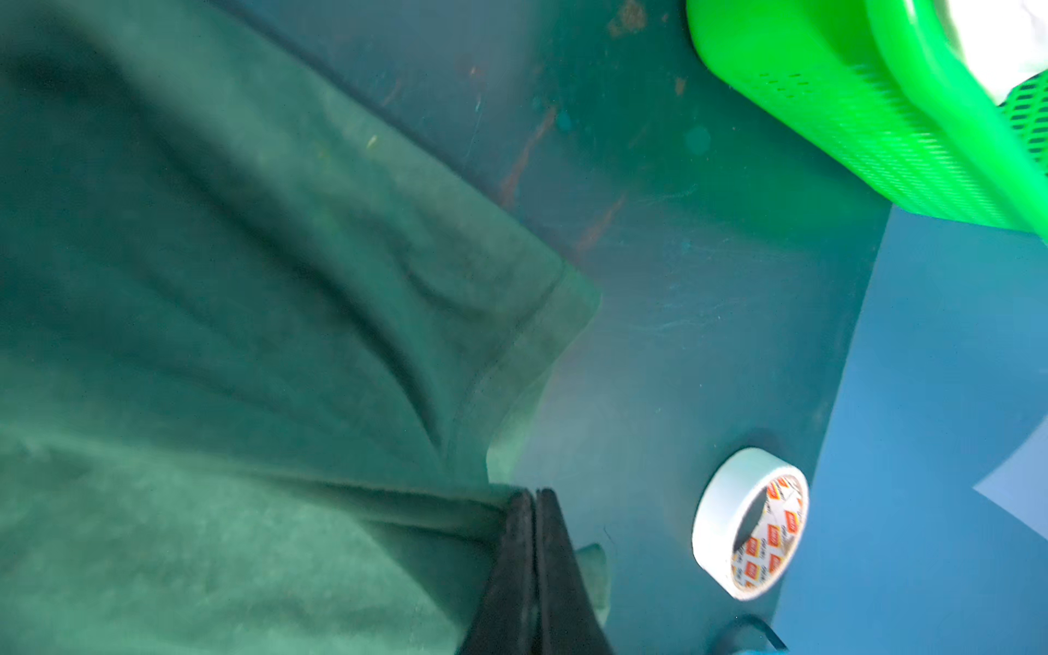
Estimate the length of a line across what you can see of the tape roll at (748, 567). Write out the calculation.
Physical span ~ 8.7 cm
Edges: (716, 580), (783, 461)
Span in the image = sqrt((783 - 716)**2 + (580 - 461)**2) = 137 px
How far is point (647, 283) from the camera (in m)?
0.202
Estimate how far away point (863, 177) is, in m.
0.264
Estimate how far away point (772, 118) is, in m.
0.226
